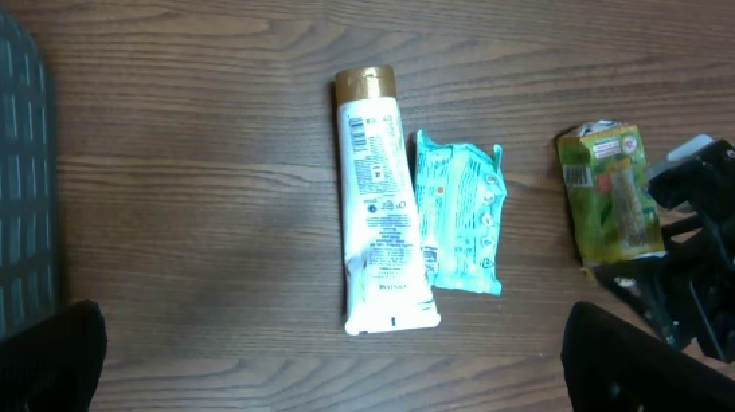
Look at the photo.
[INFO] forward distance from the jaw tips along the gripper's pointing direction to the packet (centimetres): 24.2
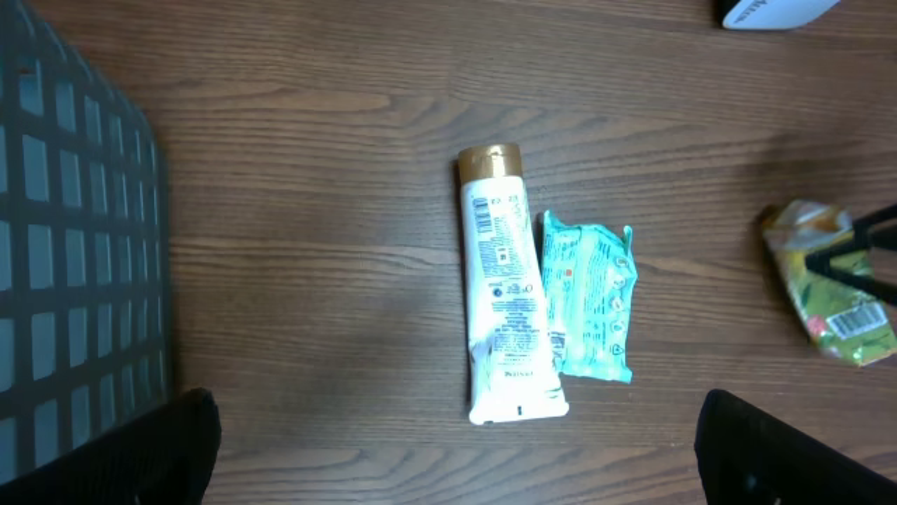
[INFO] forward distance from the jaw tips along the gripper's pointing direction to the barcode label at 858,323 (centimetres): 22.8
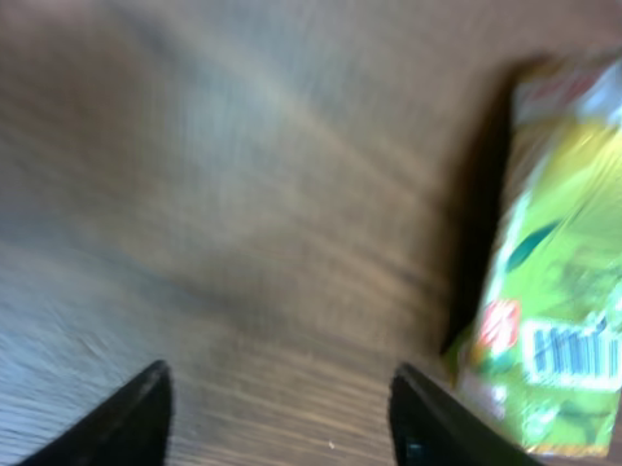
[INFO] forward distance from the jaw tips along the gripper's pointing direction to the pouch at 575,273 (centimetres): 5.3
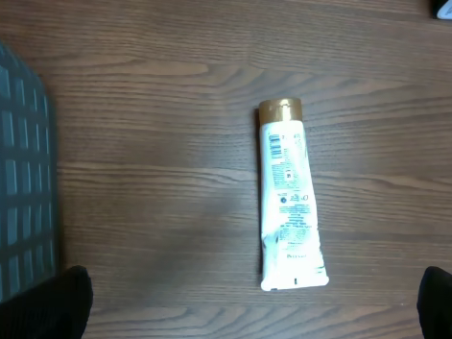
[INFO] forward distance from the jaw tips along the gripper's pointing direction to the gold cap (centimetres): 25.6
